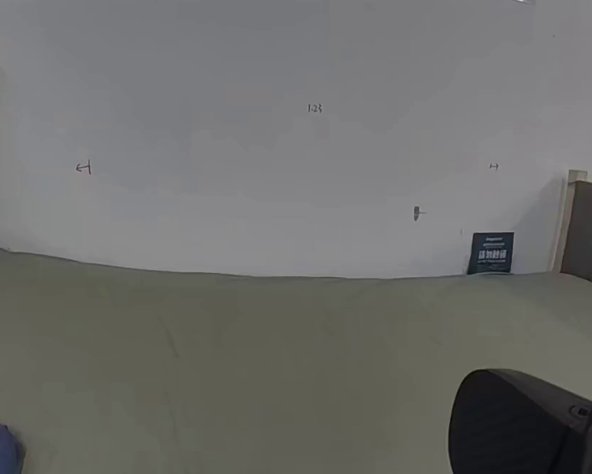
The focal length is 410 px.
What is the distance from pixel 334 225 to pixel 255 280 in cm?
27.7

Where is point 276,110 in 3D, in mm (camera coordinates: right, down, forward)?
(-48, -339, 1063)

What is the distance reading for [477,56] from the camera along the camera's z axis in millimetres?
1118

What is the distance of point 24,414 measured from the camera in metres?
0.442

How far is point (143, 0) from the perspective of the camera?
915 mm

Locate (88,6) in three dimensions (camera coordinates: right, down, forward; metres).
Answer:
(-0.557, -0.627, 0.890)

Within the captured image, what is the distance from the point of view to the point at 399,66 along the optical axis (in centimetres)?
108.7

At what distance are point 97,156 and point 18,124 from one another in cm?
27.3

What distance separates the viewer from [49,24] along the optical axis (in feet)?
2.895

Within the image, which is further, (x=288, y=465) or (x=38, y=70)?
(x=38, y=70)

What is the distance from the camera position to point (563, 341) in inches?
30.78

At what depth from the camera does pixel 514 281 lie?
1.172 m

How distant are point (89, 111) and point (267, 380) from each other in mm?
844

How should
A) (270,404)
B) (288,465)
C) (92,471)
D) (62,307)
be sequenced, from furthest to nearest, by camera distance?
(62,307), (270,404), (288,465), (92,471)

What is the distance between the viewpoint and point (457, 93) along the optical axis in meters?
1.138

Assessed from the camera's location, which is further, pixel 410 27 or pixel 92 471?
pixel 410 27

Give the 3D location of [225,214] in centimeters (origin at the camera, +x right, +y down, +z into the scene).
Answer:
(-19.4, -6.1, 111.4)

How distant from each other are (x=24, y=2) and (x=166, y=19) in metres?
0.448

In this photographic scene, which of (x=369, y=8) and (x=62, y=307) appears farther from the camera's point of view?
(x=369, y=8)

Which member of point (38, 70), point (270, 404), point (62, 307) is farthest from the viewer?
point (38, 70)

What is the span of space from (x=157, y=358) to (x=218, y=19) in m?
0.853

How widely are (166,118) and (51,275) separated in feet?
1.708

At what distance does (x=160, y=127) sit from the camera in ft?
3.355
